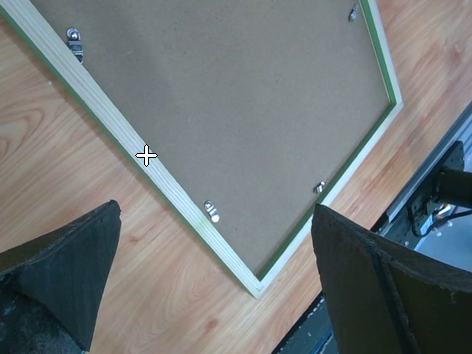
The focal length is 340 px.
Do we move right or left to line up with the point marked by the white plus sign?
left
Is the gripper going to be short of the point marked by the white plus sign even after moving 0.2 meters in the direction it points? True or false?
false
